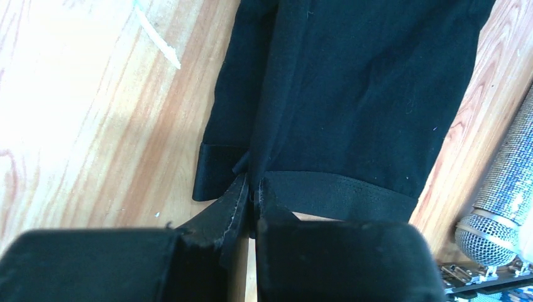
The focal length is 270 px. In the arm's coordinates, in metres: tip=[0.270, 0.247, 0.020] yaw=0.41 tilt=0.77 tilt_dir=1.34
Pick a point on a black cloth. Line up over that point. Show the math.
Black cloth: at (345, 75)
Where the gripper would land: (249, 179)
Offset right in the picture ≈ 0.066 m
Offset up in the picture ≈ 0.055 m
Picture right, in the arm's axes = (cos(yaw), sin(yaw)) = (cos(0.41), sin(0.41)) = (0.917, 0.399)
Picture up, in the arm's axes = (-sin(yaw), cos(yaw)) = (-0.399, 0.917)
Move = offset right × picture right + offset up × picture up = 0.066 × (0.917, 0.399) + 0.055 × (-0.399, 0.917) = (0.039, 0.077) m
Target = tip + move = (0.270, 0.247) + (0.039, 0.077) = (0.309, 0.324) m
Distance to move = √(0.039² + 0.077²) = 0.086 m
Lined up to begin with (within 0.02 m)? 0.086 ≥ 0.02, so no
